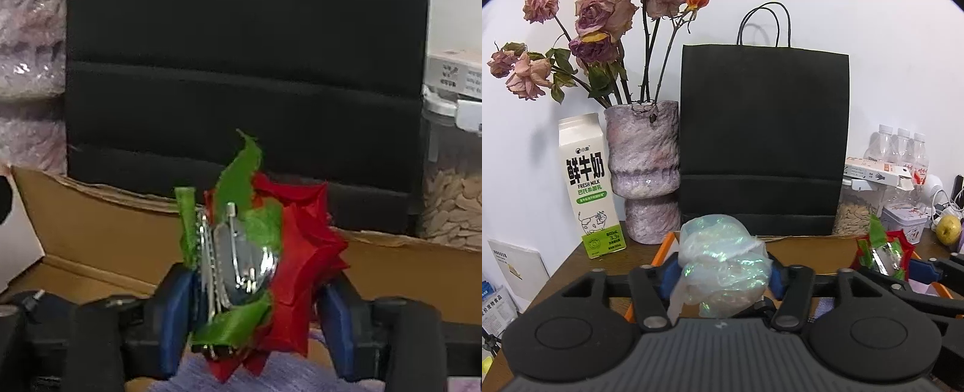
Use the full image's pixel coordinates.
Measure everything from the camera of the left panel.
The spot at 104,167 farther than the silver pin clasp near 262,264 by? The spot at 104,167 sits deeper in the scene than the silver pin clasp near 262,264, by 274 mm.
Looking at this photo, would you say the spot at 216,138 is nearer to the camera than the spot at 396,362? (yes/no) no
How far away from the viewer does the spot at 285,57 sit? The distance from the camera to the spot at 285,57 is 330 mm.
